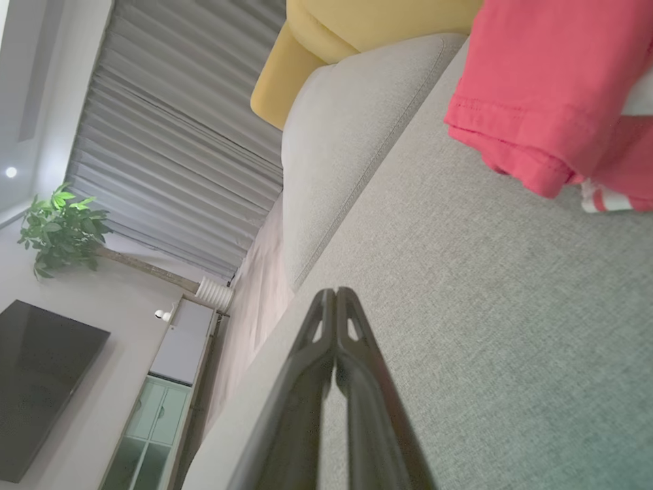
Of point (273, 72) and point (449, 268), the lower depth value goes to point (449, 268).
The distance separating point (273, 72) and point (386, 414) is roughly 2.88 m.
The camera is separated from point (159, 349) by 2.49 m.
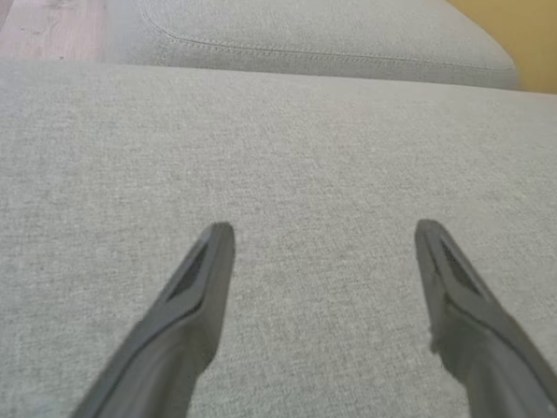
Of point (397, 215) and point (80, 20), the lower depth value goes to point (397, 215).
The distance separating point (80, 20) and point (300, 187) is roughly 1.25 m.
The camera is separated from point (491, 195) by 0.26 m.
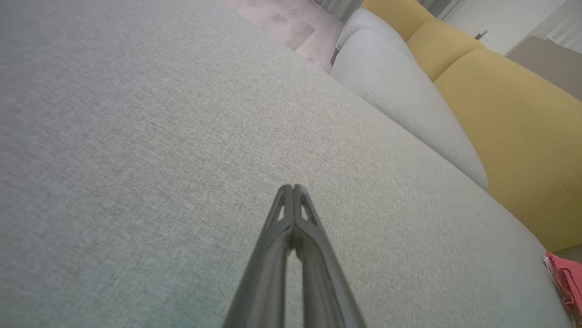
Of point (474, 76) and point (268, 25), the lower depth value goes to point (474, 76).
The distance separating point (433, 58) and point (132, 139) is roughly 2.03 m.
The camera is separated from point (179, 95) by 0.18 m.
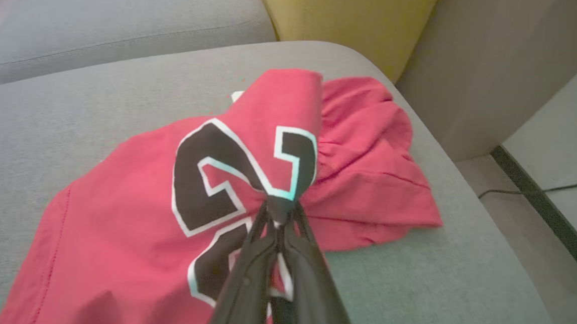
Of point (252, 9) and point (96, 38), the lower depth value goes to point (96, 38).
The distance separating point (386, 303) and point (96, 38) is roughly 0.58 m.
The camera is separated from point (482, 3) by 0.45 m.
